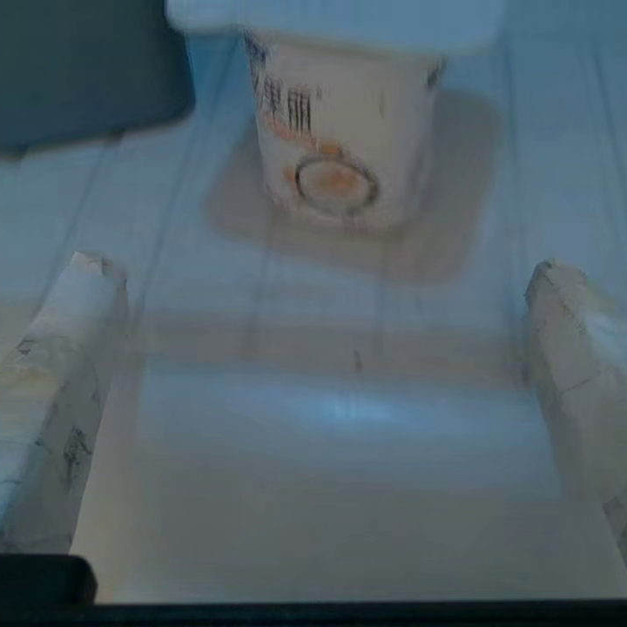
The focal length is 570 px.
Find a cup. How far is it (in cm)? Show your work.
Pixel: (344, 131)
Opposite edges: (256, 124), (428, 148)
Size in pixels = √((428 - 256)² + (148 - 124)²) = 174 px
Real size ≈ 4.3 cm
Depth = focal length × real size / size in pixels = 570 × 4.3 / 174 = 14.1 cm
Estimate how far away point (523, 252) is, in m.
0.142
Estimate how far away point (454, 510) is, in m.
0.112
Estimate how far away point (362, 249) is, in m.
0.157
